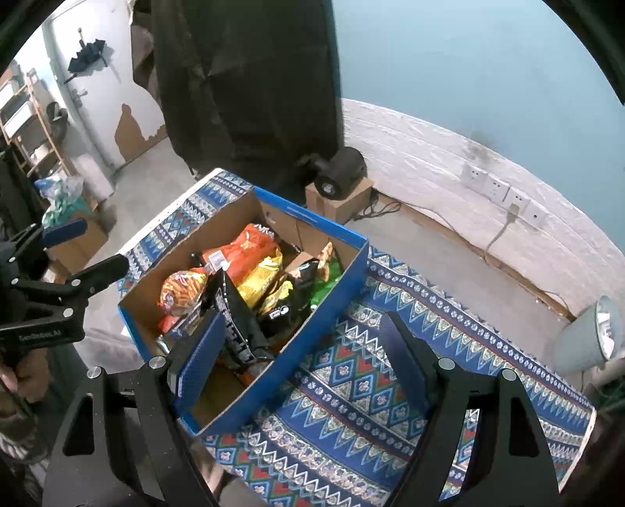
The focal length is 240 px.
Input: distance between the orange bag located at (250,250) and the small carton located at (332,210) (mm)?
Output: 568 millimeters
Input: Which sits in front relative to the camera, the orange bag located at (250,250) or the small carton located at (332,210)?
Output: the orange bag
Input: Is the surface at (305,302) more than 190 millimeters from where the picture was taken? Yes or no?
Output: yes
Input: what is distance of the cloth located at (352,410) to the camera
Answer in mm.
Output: 258 millimeters
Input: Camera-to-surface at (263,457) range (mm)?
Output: 218 millimeters
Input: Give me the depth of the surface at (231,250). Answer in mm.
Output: 352 millimeters
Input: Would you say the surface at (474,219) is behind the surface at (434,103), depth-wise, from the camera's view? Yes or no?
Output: yes
